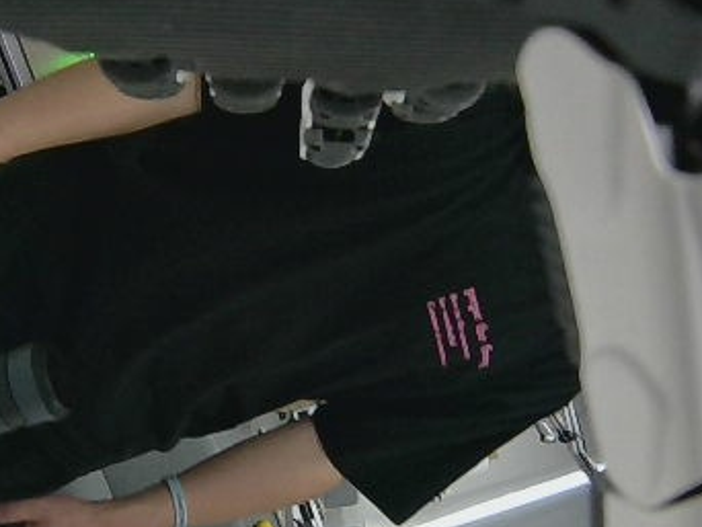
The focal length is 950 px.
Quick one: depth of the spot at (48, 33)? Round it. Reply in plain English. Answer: 10 cm from the camera.
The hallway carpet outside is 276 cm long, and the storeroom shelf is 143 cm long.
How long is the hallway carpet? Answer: 276 cm
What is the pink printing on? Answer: The pink printing is on the front of a black short-sleeved T-shirt.
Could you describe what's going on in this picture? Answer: Someone in a black T-shirt appears sideways in the frame, with bare forearms showing and the face out of view. Dark grey robotic fingers hang in from the top edge, and a smooth pale grey shape fills the right side. Bits of a cluttered indoor space show behind the person.
